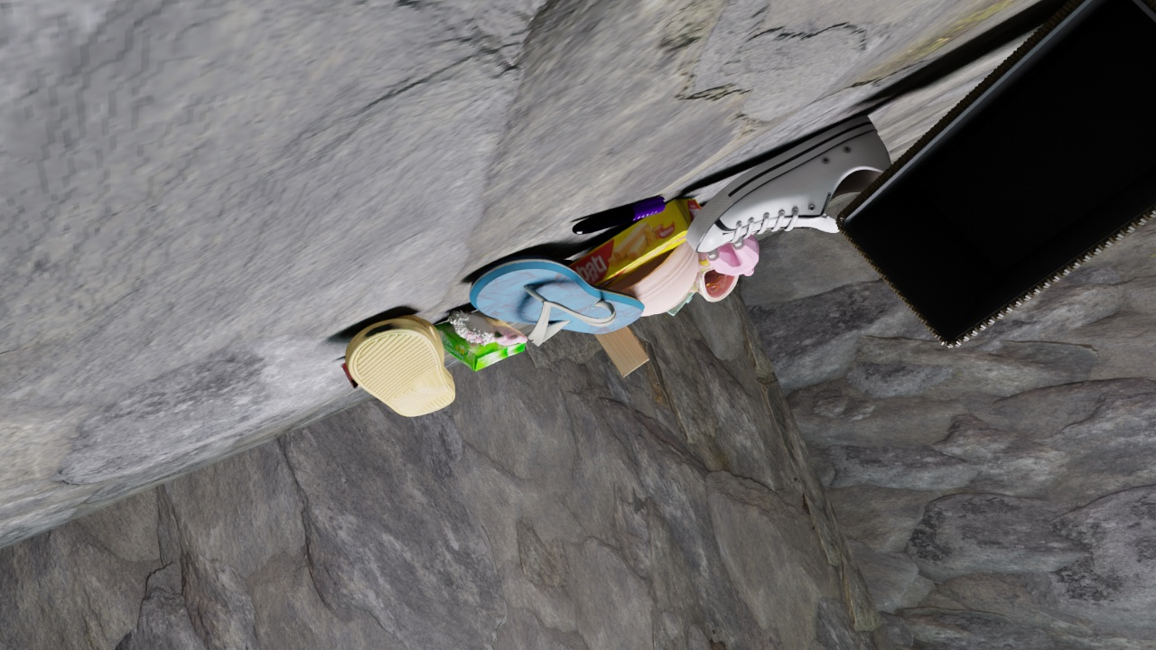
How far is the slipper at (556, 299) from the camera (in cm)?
94.9
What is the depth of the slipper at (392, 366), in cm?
97.5
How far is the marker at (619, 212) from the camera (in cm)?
82.3
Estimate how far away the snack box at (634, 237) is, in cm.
101.0
